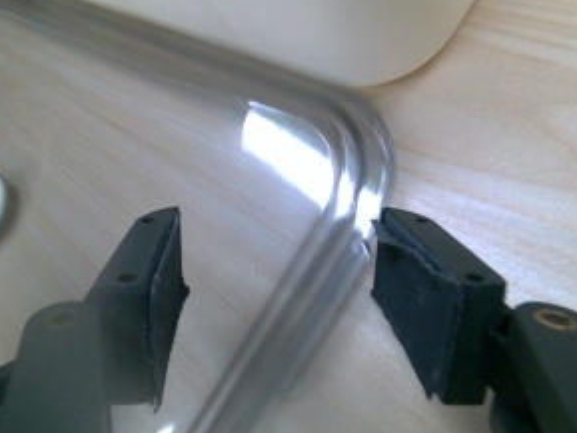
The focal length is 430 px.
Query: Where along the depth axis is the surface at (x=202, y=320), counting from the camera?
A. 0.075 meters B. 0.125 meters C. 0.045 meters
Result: B
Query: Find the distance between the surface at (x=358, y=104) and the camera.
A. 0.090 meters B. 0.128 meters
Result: B
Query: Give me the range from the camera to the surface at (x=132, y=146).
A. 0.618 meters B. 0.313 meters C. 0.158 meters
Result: C
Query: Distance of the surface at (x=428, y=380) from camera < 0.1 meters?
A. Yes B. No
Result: A
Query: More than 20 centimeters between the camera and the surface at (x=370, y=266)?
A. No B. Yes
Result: A
